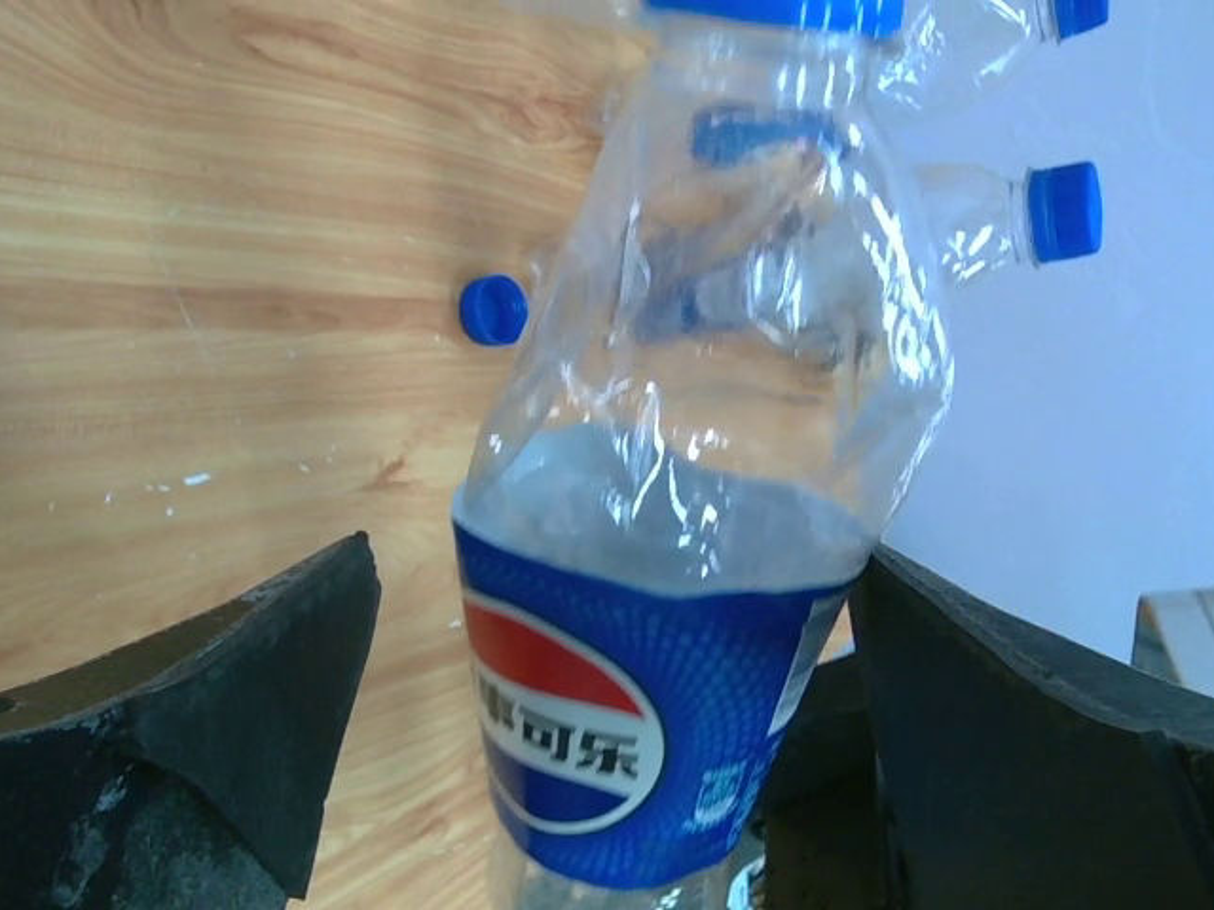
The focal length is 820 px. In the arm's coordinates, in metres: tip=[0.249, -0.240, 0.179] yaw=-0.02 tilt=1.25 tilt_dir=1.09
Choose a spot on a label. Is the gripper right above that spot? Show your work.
Label: at (642, 687)
Spot straight below the gripper: (165, 554)
Error right in the image ≈ -0.012 m (measured parallel to the ground, though from here the point appears right of the landing spot)
Error up in the image ≈ -0.020 m
Image right, in the arm's axes = (cos(yaw), sin(yaw)) = (cos(-0.02), sin(-0.02)) = (1.000, -0.020)
Image up, in the arm's axes = (-sin(yaw), cos(yaw)) = (0.020, 1.000)
Move = error right × image right + error up × image up = -0.012 × (1.000, -0.020) + (-0.020) × (0.020, 1.000) = (-0.012, -0.020) m
Target = tip + move = (0.249, -0.240) + (-0.012, -0.020) = (0.237, -0.260) m
Length of the move = √((-0.012)² + (-0.020)²) = 0.023 m
Lined up (within 0.02 m)? 0.023 ≥ 0.02, so no
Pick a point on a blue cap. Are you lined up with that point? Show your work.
Blue cap: at (1059, 188)
Spot straight below the gripper: (165, 554)
Error right in the image ≈ 0.156 m
Error up in the image ≈ 0.117 m
Image right, in the arm's axes = (cos(yaw), sin(yaw)) = (cos(-0.02), sin(-0.02)) = (1.000, -0.020)
Image up, in the arm's axes = (-sin(yaw), cos(yaw)) = (0.020, 1.000)
Move = error right × image right + error up × image up = 0.156 × (1.000, -0.020) + 0.117 × (0.020, 1.000) = (0.158, 0.114) m
Target = tip + move = (0.249, -0.240) + (0.158, 0.114) = (0.407, -0.126) m
Length of the move = √(0.158² + 0.114²) = 0.195 m
Lined up (within 0.02 m)? 0.195 ≥ 0.02, so no
